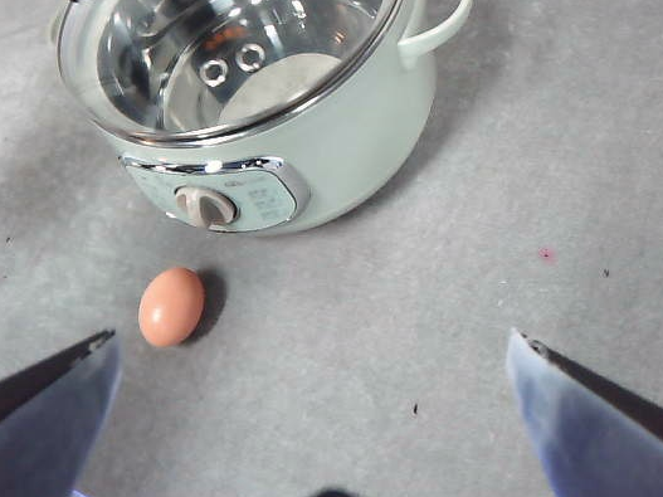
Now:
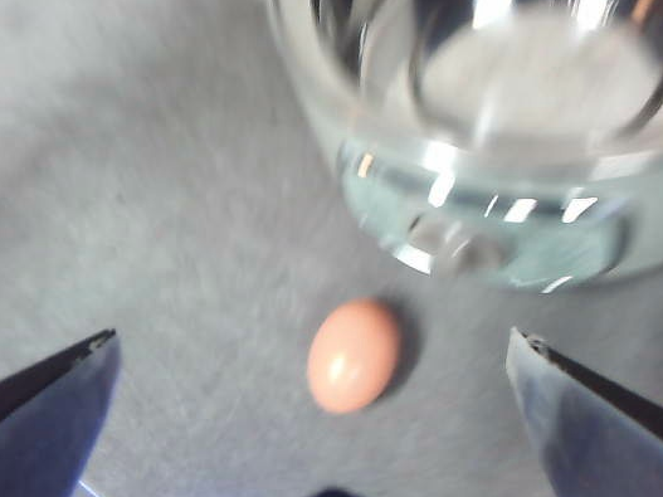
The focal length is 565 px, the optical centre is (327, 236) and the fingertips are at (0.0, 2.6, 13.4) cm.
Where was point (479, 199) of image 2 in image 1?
[197, 168]
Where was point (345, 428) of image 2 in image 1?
[176, 361]
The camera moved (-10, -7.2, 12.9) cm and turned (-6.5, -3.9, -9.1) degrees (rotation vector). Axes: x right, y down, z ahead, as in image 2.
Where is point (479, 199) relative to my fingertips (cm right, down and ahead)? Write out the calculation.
Match in image 1: (197, 168)
Lens distortion: small
With the camera's turn undone = (197, 168) rotated by (6.5, 3.9, 9.1) degrees = (252, 86)
Shift in x = 252 - 479 = -227 px
Pixels from centre = 252 - 327 = -75 px
Depth = (focal length * move right - pixels from centre * move ahead) / shift = (565 * (-10) - (-75) * 12.9) / (-227) = (-5650 - (-967.5)) / (-227) = -4682.5 / (-227) = 20.6 cm
Right of the camera = (x - centre x) * depth / focal length = (479 - 327) * 20.6 / 565 = 5.5 cm
Down from the camera = (y - centre y) * depth / focal length = (199 - 236) * 20.6 / 565 = -1.3 cm
Offset = (right, down, depth) - fingertips = (5.5, -1.3, 20.6) - (0.0, 2.6, 13.4) = (5.5, -3.9, 7.2) cm
Between the fingers? no
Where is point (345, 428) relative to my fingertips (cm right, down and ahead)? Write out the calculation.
Match in image 1: (176, 361)
Lens distortion: small
With the camera's turn undone = (176, 361) rotated by (6.5, 3.9, 9.1) degrees = (206, 272)
Shift in y = 272 - 428 = -156 px
Pixels from centre = 272 - 236 = 36 px
Depth = (focal length * move down - pixels from centre * move ahead) / shift = (565 * (-7.2) - 36 * 12.9) / (-156) = (-4068 - 464.4) / (-156) = -4532.4 / (-156) = 29.1 cm
Right of the camera = (x - centre x) * depth / focal length = (345 - 327) * 29.1 / 565 = 0.9 cm
Down from the camera = (y - centre y) * depth / focal length = (428 - 236) * 29.1 / 565 = 9.9 cm
Offset = (right, down, depth) - fingertips = (0.9, 9.9, 29.1) - (0.0, 2.6, 13.4) = (0.9, 7.3, 15.7) cm
Between the fingers? no
